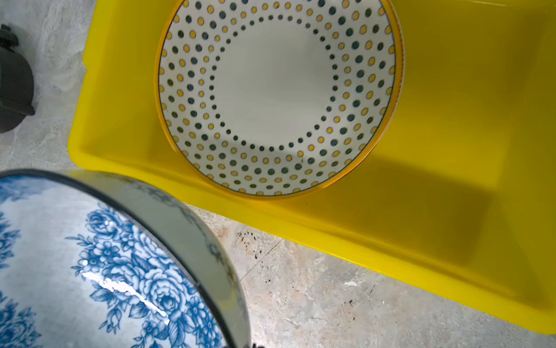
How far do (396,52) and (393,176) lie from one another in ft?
0.327

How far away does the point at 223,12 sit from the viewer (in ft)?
0.928

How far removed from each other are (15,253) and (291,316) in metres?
0.243

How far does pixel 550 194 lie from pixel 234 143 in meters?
0.228

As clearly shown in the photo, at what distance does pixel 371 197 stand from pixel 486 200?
9.2cm

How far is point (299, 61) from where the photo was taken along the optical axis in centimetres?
27.8

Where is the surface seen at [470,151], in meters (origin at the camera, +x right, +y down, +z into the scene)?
(0.165, -0.017, 0.283)

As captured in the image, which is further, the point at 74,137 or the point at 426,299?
the point at 426,299

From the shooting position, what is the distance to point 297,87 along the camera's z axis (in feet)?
0.907

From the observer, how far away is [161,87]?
0.259m

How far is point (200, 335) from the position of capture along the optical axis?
12.5 centimetres

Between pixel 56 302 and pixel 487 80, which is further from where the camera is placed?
pixel 487 80

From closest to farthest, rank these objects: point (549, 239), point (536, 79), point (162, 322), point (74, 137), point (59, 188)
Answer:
point (59, 188), point (162, 322), point (549, 239), point (74, 137), point (536, 79)

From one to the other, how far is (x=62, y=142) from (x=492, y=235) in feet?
1.504

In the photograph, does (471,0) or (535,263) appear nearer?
(535,263)

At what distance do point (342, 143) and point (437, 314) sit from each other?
0.548ft

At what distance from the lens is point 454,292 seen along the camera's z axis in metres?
0.187

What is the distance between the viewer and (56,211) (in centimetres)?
10.6

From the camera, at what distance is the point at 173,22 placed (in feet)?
0.859

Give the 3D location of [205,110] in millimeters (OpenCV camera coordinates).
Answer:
(-70, -56, 279)

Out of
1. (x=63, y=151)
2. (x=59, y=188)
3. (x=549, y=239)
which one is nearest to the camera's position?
(x=59, y=188)

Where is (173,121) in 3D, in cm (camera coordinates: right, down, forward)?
(-9.5, -4.4, 26.0)

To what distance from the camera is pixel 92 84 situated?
23.3 cm
